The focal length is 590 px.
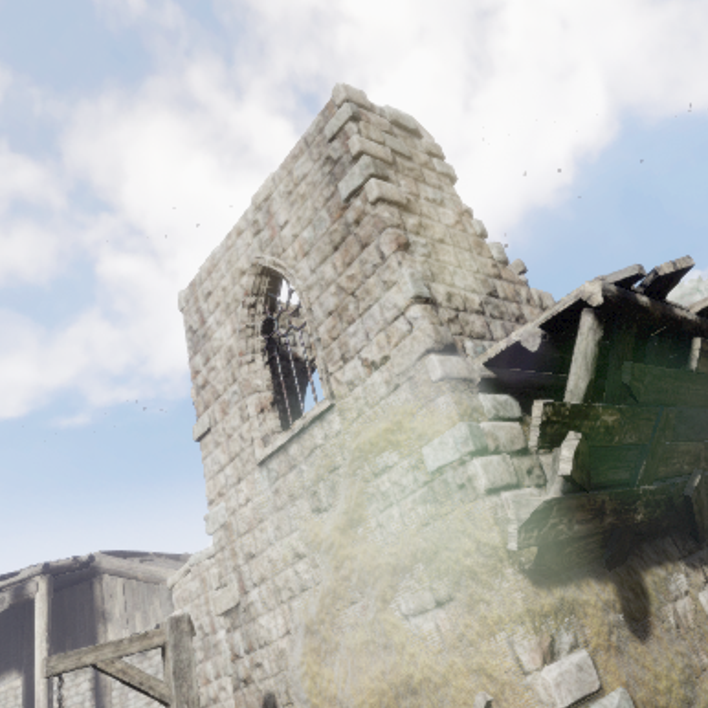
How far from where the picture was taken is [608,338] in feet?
24.8

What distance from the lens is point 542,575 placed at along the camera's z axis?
19.8ft

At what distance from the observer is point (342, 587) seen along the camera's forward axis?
788cm

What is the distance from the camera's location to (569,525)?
6.13m

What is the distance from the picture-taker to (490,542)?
6.04m

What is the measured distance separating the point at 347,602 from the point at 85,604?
17231 mm

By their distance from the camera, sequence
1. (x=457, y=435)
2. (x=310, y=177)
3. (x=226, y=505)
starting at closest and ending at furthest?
(x=457, y=435) < (x=310, y=177) < (x=226, y=505)

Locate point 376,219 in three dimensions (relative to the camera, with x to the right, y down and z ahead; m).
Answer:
(0.34, -1.87, 8.04)

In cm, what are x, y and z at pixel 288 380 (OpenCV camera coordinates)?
(-131, 53, 1302)

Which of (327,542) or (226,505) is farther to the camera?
(226,505)

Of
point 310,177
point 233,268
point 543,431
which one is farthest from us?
point 233,268

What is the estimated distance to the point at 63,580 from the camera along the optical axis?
2224 centimetres

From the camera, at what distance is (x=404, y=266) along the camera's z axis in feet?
24.9

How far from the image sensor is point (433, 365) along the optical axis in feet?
22.5

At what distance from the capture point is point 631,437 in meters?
6.71

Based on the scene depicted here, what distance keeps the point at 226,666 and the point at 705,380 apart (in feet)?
27.9

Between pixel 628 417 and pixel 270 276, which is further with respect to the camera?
pixel 270 276

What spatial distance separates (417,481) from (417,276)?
8.45 ft

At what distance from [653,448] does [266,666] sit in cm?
632

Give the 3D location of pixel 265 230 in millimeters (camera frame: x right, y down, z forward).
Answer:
(-1487, -2181, 10469)

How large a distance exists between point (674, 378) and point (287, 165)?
23.0 ft

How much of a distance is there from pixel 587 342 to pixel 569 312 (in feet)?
1.68

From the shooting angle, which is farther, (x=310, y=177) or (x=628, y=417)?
(x=310, y=177)
